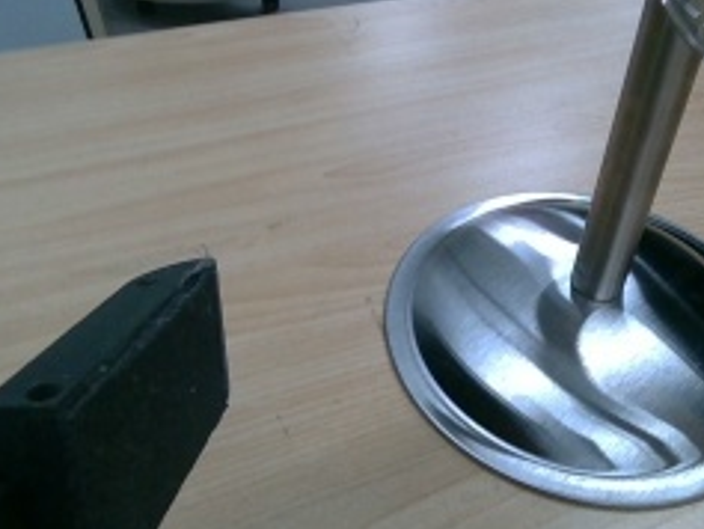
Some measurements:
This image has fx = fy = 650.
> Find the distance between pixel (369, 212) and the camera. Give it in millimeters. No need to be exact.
284
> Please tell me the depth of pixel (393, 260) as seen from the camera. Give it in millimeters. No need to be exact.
263
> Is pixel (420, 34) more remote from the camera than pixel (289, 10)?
No
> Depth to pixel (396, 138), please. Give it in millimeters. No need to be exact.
325
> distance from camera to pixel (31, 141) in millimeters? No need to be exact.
329
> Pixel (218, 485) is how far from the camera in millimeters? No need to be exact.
197
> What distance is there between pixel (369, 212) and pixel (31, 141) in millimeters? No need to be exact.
173
